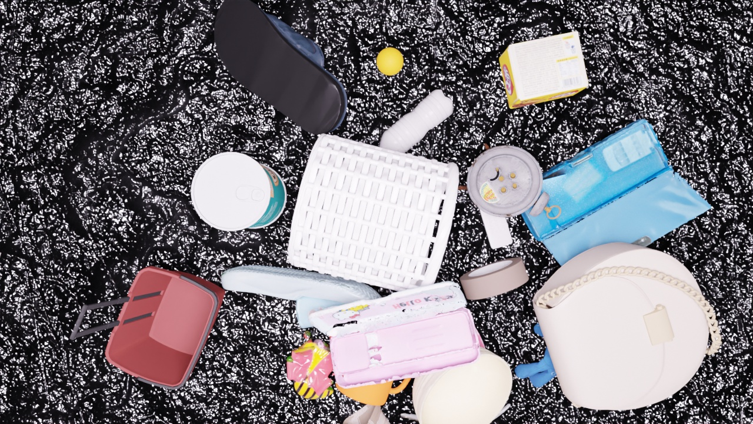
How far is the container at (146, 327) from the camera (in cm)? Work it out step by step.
Edges: (81, 307), (198, 358)
Physical size ≈ 17.0 cm
Apparent size = √((198 − 81)² + (358 − 307)²) = 128 px
Focal length ≈ 540 px
Depth = focal length × physical size ÷ apparent size = 540 × 17.0 ÷ 128 = 71.7 cm
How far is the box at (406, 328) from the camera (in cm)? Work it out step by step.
Edges: (330, 352), (472, 319)
Physical size ≈ 18.8 cm
Apparent size = √((472 − 330)² + (352 − 319)²) = 146 px
Depth = focal length × physical size ÷ apparent size = 540 × 18.8 ÷ 146 = 69.5 cm
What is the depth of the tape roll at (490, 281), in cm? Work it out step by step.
Edges: (463, 290), (526, 269)
Physical size ≈ 9.6 cm
Apparent size = √((526 − 463)² + (290 − 269)²) = 66 px
Depth = focal length × physical size ÷ apparent size = 540 × 9.6 ÷ 66 = 78.5 cm
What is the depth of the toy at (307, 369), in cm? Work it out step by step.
Edges: (309, 332), (309, 399)
Physical size ≈ 10.0 cm
Apparent size = 399 − 332 = 67 px
Depth = focal length × physical size ÷ apparent size = 540 × 10.0 ÷ 67 = 80.6 cm
